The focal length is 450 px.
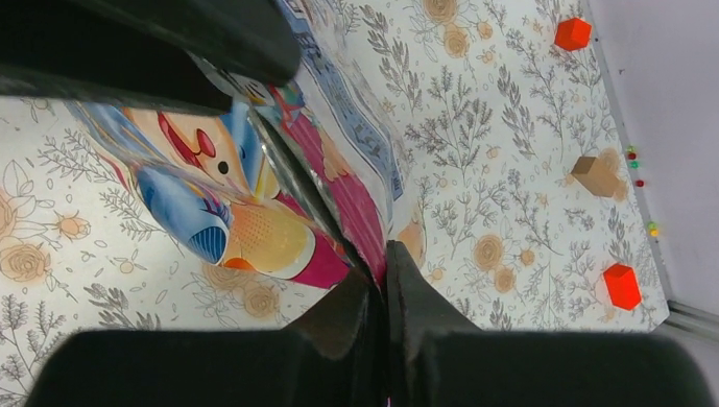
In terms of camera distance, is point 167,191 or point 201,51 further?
point 167,191

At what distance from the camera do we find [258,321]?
0.401 m

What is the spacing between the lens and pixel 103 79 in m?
0.087

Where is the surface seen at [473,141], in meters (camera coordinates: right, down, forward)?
(0.119, -0.065, 0.462)

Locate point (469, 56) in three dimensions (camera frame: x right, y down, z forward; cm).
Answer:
(11.2, -14.9, 45.0)

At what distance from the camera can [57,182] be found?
33.8 cm

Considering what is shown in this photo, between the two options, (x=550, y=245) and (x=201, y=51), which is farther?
(x=550, y=245)

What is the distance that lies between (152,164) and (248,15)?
144 millimetres

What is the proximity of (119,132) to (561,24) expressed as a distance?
1.522ft

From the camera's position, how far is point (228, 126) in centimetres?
15.7

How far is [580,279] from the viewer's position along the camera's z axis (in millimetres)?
537

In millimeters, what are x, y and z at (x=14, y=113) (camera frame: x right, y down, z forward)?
(-239, -63, 324)

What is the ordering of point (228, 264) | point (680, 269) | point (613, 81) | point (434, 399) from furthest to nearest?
1. point (680, 269)
2. point (613, 81)
3. point (228, 264)
4. point (434, 399)

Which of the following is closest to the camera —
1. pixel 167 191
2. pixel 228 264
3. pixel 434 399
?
pixel 434 399

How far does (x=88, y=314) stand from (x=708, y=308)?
72.5 centimetres

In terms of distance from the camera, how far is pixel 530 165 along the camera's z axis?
0.492m

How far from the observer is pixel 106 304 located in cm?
35.8

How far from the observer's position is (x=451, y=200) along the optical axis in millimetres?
459

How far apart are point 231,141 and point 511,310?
1.413ft

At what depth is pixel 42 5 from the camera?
0.259ft

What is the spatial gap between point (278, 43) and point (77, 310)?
339 millimetres

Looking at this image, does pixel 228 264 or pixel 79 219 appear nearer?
pixel 228 264

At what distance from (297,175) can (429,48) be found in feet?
1.174
